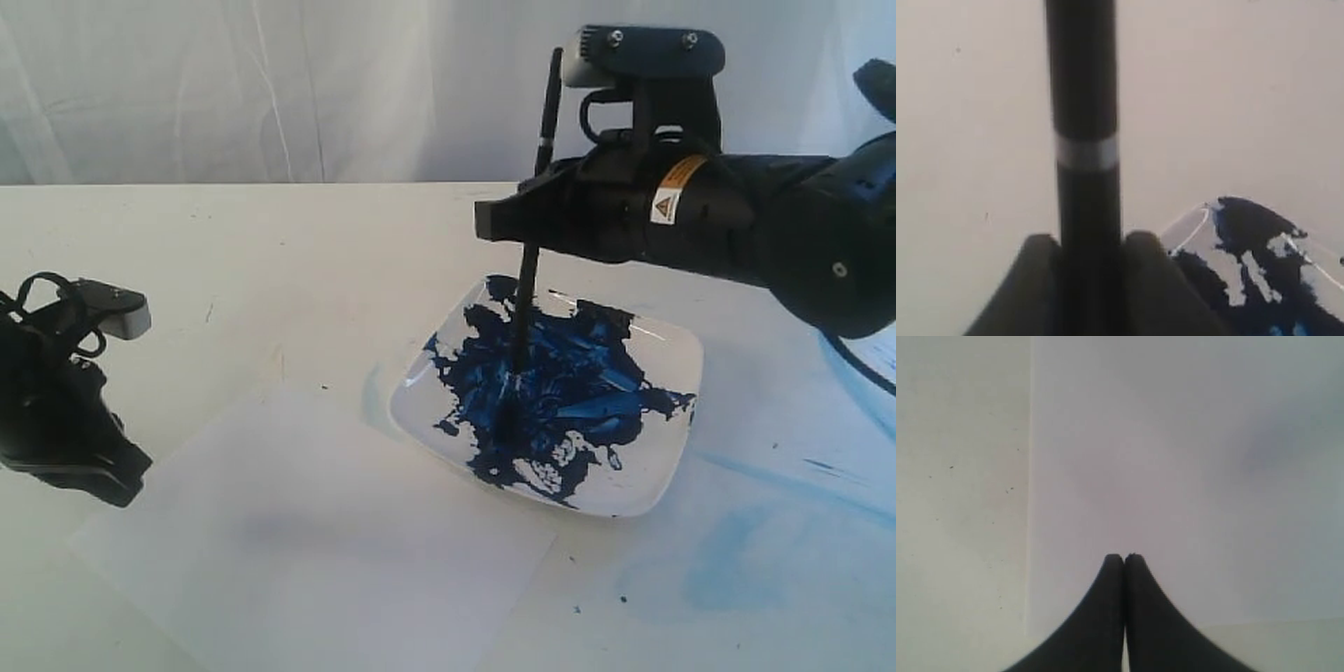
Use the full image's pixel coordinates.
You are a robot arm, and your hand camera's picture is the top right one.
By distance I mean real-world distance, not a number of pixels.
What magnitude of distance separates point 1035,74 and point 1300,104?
194 millimetres

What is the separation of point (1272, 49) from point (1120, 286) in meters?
0.409

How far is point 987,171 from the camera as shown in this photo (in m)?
0.448

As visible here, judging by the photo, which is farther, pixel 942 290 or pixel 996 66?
pixel 996 66

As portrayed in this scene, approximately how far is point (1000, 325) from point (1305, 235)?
1.056 feet

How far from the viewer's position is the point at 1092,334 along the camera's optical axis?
4.51 inches

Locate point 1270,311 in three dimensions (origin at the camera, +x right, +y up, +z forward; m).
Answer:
(0.076, -0.072, 0.355)

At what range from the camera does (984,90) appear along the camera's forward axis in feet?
1.643

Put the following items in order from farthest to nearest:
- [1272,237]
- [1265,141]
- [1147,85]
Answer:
1. [1147,85]
2. [1265,141]
3. [1272,237]

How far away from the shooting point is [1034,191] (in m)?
0.432

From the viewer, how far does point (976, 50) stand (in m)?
0.531

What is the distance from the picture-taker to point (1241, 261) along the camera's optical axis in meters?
0.371

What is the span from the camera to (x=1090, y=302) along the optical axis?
111 mm

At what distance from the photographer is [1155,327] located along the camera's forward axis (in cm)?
8.7

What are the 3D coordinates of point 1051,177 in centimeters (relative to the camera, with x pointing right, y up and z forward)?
(-4.5, -0.6, 43.8)

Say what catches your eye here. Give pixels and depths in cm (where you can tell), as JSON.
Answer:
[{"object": "black handle", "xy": [1077, 15], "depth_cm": 8.7}, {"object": "silver band", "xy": [1087, 152]}, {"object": "dish", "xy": [1209, 219], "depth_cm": 38.8}]

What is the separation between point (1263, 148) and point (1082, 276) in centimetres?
33.8

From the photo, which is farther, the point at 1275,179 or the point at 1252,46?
the point at 1252,46
